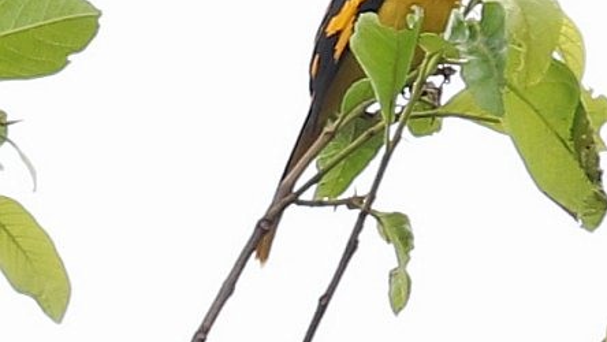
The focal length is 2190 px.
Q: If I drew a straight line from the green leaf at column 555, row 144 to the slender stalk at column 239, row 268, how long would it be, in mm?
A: They're about 145 millimetres apart.
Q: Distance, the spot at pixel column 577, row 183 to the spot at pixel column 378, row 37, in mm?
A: The distance is about 110 millimetres.
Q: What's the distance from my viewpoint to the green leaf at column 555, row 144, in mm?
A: The depth is 892 millimetres.
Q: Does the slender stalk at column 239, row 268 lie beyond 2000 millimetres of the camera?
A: No
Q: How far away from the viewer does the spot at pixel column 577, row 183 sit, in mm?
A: Maybe 905 millimetres.
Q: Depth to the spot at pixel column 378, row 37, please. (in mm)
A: The depth is 859 millimetres.
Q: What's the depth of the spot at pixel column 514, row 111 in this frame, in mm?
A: Estimated at 889 millimetres.
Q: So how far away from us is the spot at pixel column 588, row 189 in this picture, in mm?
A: It's roughly 907 millimetres from the lens.
